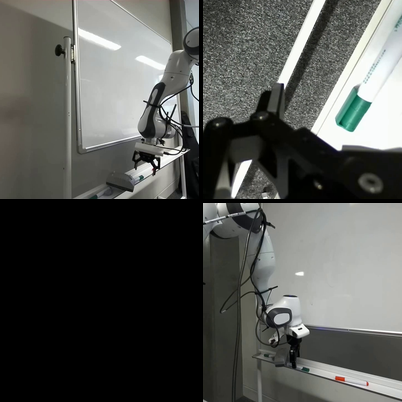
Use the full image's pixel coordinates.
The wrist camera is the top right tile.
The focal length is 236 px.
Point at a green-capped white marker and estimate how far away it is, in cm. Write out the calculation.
Pixel: (394, 42)
Edges: (384, 44), (401, 55)
Size in pixels = √((401 - 384)² + (55 - 44)²) = 20 px
True size ≈ 1.6 cm
Depth = focal length × true size / size in pixels = 236 × 1.6 / 20 = 18.9 cm
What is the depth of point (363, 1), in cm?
85.5
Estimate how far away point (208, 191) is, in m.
0.077
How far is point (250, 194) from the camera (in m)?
1.145
